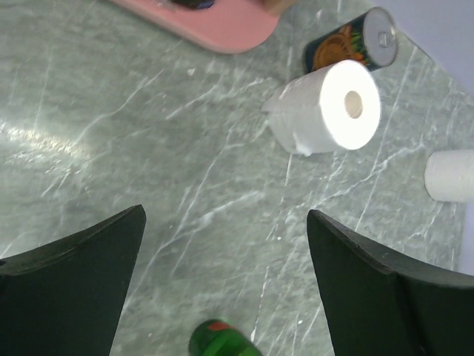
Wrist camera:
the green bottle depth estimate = 32.9 cm
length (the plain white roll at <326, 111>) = 14.3 cm
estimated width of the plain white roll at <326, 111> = 10.1 cm
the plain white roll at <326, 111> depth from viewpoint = 33.1 cm
